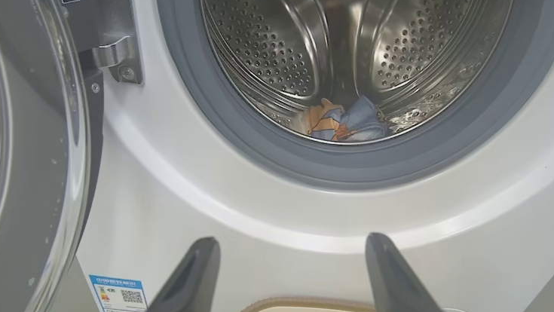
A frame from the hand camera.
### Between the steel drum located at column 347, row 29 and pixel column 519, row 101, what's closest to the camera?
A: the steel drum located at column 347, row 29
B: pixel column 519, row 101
B: pixel column 519, row 101

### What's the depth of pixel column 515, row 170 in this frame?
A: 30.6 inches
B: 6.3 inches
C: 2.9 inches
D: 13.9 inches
D: 13.9 inches

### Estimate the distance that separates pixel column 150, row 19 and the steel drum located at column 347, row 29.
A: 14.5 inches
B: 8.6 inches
A: 14.5 inches

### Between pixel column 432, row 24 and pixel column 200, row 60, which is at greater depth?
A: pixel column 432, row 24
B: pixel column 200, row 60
A: pixel column 432, row 24

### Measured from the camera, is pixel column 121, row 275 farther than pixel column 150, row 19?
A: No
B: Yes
B: Yes

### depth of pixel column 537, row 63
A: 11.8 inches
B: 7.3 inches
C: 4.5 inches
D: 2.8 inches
A: 11.8 inches

